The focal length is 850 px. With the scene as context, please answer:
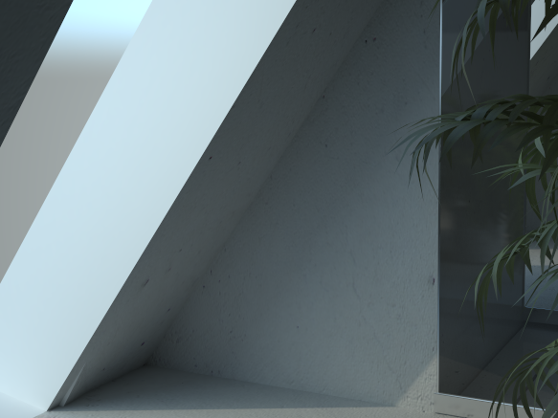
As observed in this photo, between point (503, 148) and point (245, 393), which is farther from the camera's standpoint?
point (245, 393)

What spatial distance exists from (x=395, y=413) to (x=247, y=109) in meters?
0.95

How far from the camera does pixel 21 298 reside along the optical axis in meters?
2.48

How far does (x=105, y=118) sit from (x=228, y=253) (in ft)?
2.03

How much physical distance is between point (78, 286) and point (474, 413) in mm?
1133

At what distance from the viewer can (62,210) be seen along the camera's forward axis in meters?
2.36

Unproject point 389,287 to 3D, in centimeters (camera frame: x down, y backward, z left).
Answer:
(22, -239, -31)

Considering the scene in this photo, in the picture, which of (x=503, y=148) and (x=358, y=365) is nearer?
(x=503, y=148)

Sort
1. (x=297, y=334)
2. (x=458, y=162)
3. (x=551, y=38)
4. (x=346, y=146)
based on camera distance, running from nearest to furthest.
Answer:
1. (x=551, y=38)
2. (x=458, y=162)
3. (x=346, y=146)
4. (x=297, y=334)

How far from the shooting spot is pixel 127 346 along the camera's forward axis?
2626mm

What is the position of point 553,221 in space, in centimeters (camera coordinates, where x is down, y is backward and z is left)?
(1, -97, -32)

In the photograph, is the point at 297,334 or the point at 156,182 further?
the point at 297,334

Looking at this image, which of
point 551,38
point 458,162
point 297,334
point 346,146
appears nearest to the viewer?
point 551,38

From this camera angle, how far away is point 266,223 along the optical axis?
8.39 feet

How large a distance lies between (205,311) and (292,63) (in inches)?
37.1

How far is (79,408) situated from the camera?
2.50 meters

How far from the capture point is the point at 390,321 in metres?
2.40

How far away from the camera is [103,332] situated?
2.41 m

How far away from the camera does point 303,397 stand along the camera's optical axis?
8.27 ft

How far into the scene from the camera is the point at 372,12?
2286mm

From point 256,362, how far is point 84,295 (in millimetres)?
588

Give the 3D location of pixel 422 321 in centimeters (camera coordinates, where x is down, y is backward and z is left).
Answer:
(32, -235, -40)

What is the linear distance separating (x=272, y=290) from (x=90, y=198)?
0.62 m
